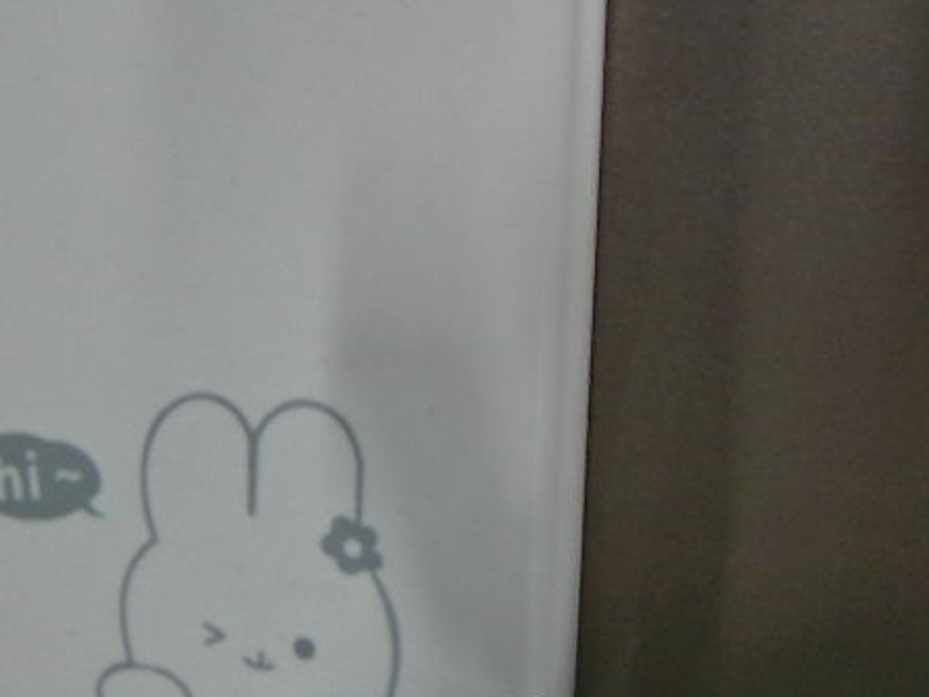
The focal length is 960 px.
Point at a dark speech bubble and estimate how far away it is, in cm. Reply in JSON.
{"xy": [34, 476], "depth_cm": 17.8}
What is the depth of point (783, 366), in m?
0.146
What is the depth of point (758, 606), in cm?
14.7
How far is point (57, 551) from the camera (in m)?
0.177
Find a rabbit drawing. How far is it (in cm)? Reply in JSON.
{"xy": [253, 593], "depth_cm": 16.9}
